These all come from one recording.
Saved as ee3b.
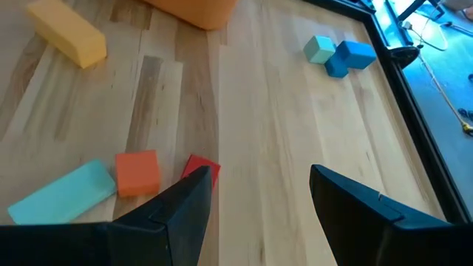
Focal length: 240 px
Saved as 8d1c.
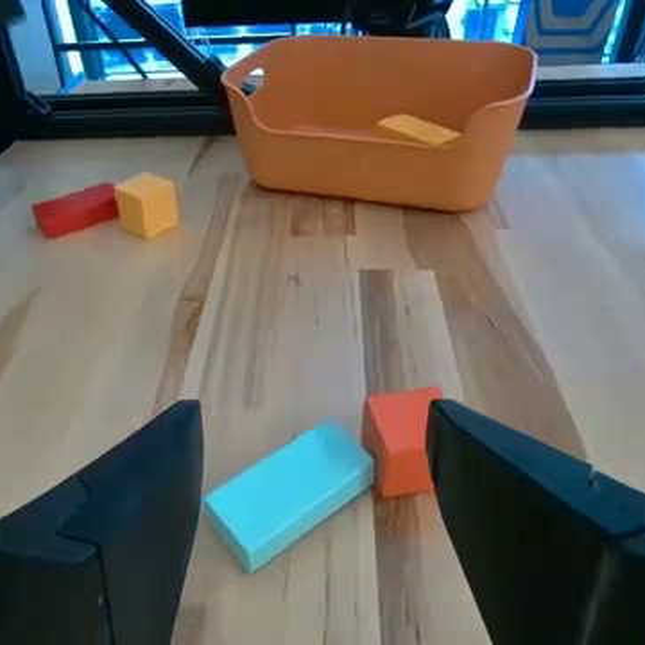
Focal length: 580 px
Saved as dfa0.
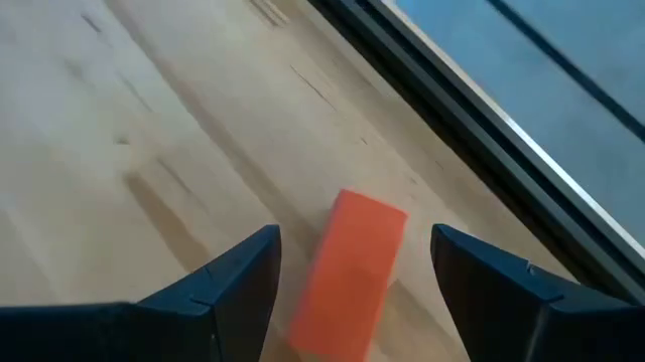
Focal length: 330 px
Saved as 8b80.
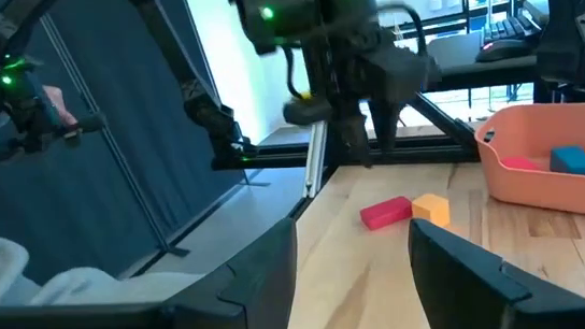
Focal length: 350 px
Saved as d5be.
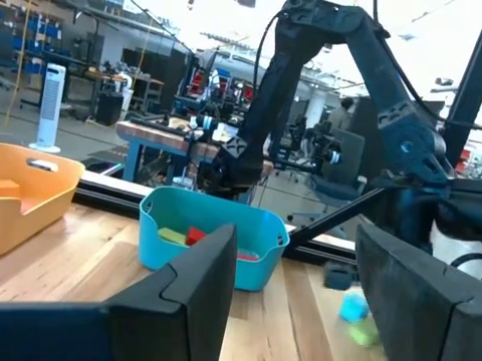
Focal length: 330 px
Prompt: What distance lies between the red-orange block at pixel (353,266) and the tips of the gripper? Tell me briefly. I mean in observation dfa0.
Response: Something like 0.7 in.

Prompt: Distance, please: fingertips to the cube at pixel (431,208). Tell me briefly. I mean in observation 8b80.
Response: It's 11.4 in.

